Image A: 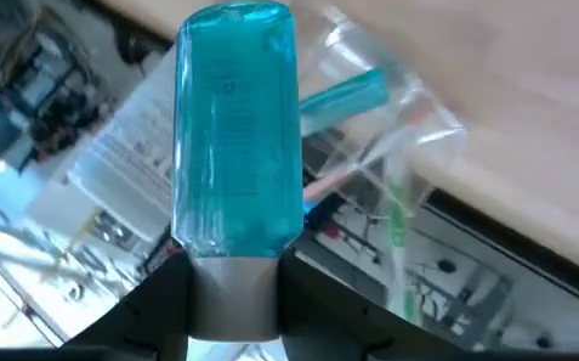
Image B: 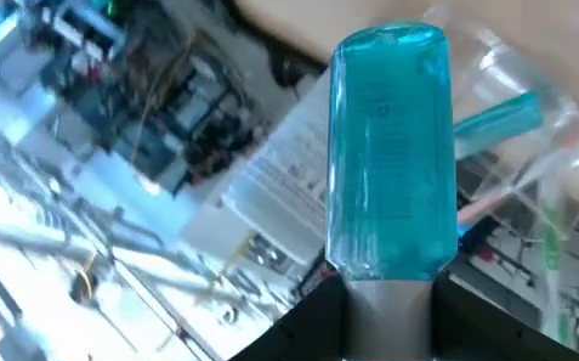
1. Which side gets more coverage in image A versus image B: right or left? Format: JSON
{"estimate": "right"}
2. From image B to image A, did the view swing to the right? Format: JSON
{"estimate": "yes"}
